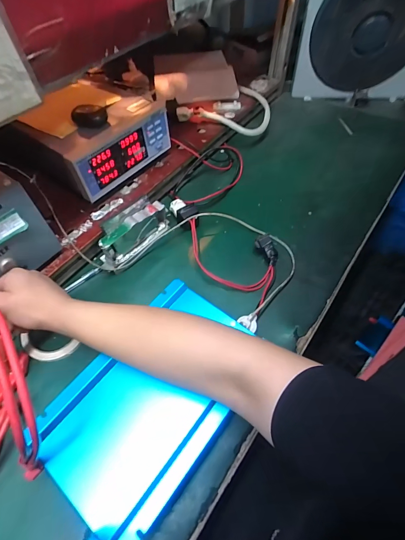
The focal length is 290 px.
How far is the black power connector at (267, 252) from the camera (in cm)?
50.6
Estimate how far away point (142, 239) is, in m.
0.488
